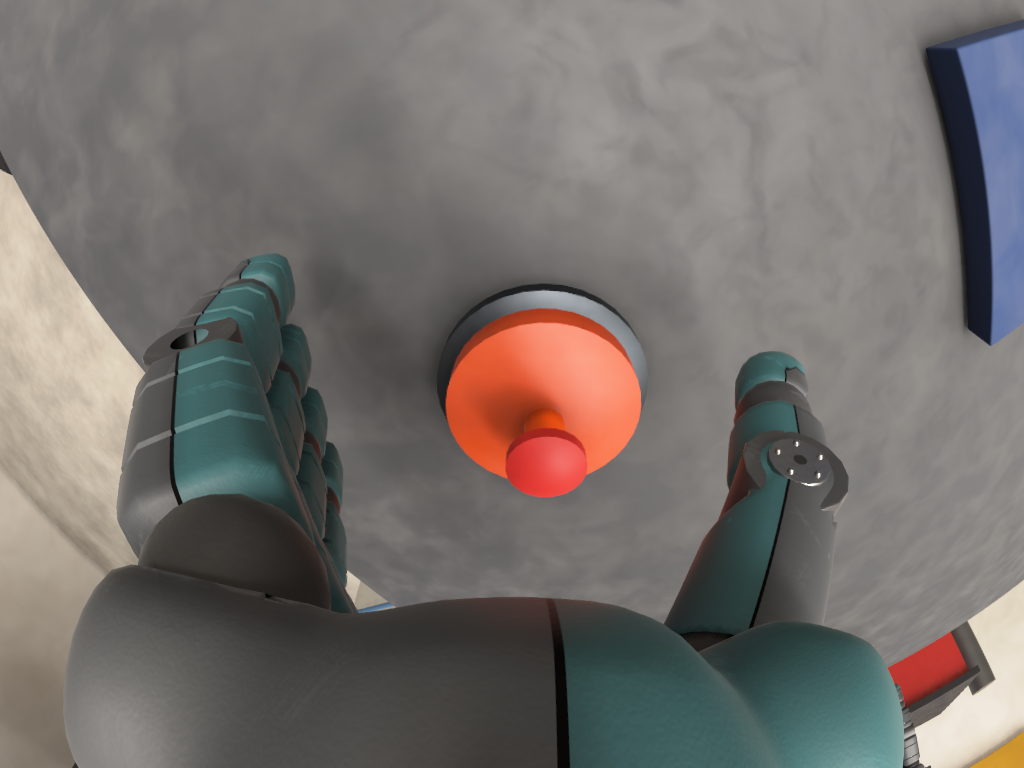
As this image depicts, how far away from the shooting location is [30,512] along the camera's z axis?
181.0cm

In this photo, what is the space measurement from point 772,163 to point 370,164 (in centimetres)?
19.7

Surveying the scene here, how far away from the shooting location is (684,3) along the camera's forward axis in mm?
155

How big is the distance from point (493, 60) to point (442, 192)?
0.067 metres

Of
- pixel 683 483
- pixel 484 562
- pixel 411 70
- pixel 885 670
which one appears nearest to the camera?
pixel 885 670

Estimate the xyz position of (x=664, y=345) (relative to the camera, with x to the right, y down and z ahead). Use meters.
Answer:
(0.084, -0.021, 0.250)

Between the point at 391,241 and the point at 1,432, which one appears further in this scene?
the point at 1,432

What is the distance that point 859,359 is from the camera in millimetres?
249

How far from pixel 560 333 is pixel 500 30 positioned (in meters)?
0.143

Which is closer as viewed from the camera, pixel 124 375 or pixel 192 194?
pixel 192 194

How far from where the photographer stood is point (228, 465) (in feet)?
0.175

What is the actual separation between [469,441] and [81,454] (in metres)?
2.413

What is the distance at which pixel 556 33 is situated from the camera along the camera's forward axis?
0.552 ft

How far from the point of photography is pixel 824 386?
10.26 inches

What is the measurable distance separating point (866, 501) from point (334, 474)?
1.337 feet

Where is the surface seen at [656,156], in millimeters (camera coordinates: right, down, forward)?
(68, -106, 197)

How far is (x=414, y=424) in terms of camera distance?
28.4 cm

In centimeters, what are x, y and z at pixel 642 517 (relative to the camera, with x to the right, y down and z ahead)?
(9.4, 9.6, 32.4)

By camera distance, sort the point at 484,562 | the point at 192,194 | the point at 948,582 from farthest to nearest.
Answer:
the point at 948,582, the point at 484,562, the point at 192,194

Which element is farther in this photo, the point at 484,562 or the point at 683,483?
the point at 484,562

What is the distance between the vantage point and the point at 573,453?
196 mm

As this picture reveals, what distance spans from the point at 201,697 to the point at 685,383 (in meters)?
0.269

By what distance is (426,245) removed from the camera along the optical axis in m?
0.225
